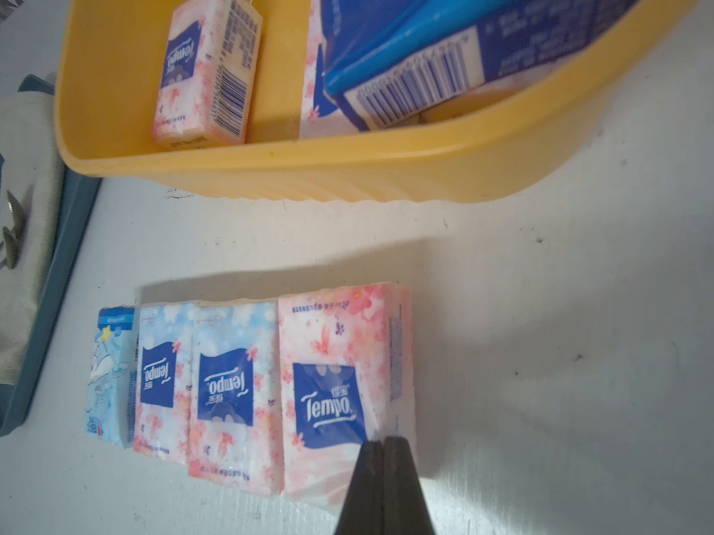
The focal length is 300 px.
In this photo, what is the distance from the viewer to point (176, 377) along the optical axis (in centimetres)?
14.3

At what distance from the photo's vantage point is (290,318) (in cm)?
11.3

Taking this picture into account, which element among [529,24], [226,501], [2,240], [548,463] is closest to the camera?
[529,24]

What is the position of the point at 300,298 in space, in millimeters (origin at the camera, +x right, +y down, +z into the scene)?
(-21, 11, 112)

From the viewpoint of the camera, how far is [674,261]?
9.1 cm

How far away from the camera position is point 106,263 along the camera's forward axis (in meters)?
0.242

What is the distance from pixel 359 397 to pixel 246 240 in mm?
113

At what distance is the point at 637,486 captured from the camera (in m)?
0.088

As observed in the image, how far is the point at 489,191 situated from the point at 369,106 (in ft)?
0.161

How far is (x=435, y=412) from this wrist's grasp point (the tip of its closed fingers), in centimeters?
3.5

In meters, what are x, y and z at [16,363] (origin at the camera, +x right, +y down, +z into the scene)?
(-0.305, 0.080, 0.265)

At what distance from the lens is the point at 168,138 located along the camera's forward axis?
0.162 m

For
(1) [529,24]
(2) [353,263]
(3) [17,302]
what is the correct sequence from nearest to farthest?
1. (1) [529,24]
2. (2) [353,263]
3. (3) [17,302]

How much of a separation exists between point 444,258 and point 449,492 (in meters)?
0.083

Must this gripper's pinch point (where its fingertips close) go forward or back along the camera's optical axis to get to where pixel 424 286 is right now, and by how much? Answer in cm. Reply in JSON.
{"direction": "forward", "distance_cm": 3.1}

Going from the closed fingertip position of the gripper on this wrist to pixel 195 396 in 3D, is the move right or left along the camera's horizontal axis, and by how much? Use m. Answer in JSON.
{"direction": "left", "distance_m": 0.078}

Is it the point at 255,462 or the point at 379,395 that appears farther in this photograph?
the point at 255,462

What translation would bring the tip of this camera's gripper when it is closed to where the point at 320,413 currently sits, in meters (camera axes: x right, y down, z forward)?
(-0.017, -0.007, 0.009)

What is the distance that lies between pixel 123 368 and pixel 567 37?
0.229 metres

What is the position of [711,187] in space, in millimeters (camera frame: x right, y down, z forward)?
(105, -22, 90)

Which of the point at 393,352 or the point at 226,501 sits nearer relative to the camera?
the point at 393,352

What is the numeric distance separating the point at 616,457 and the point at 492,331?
0.159 feet

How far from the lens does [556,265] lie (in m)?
0.104

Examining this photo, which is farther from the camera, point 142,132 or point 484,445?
point 142,132

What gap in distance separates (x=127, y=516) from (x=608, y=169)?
317 mm

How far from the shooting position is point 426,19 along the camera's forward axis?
8.0 centimetres

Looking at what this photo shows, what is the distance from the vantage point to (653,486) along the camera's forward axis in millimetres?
87
